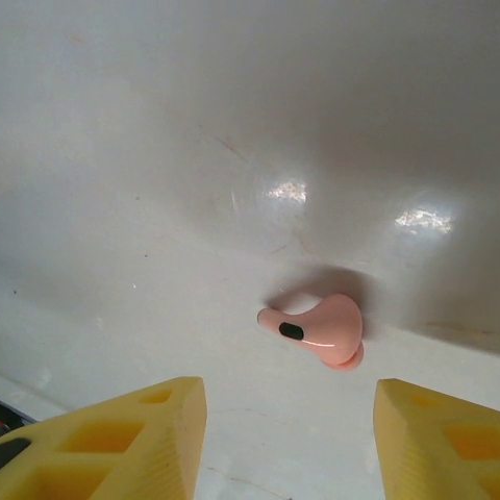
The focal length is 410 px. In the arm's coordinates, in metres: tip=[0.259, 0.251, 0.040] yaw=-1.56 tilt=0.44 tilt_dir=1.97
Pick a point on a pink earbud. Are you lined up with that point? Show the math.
Pink earbud: pixel (329, 330)
Where the gripper would land: (311, 354)
Gap right in the picture ≈ 0.003 m
Gap up in the picture ≈ 0.008 m
Picture right, in the arm's axes = (cos(yaw), sin(yaw)) = (cos(-1.56), sin(-1.56)) = (0.011, -1.000)
Picture up, in the arm's axes = (-sin(yaw), cos(yaw)) = (1.000, 0.011)
Move = gap right × picture right + gap up × picture up = 0.003 × (0.011, -1.000) + 0.008 × (1.000, 0.011) = (0.008, -0.003) m
New position = tip + move = (0.259, 0.251) + (0.008, -0.003) = (0.267, 0.248) m
Distance to move = √(0.008² + (-0.003)²) = 0.009 m
Lined up (within 0.02 m)? 0.009 < 0.02, so yes
